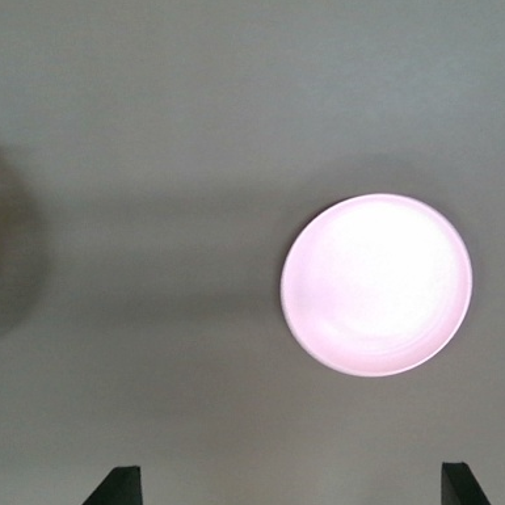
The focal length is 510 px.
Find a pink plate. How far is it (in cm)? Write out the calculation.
Position in the image: (377, 273)
Edge pixels: (309, 352), (443, 218)
Size in the image = √((443 − 309)² + (352 − 218)²) = 190 px
Actual size ≈ 19.9 cm
Distance = focal length × actual size / size in the image = 510 × 19.9 / 190 = 53.4 cm
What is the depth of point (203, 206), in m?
0.519
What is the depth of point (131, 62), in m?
0.478
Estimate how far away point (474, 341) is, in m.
0.570
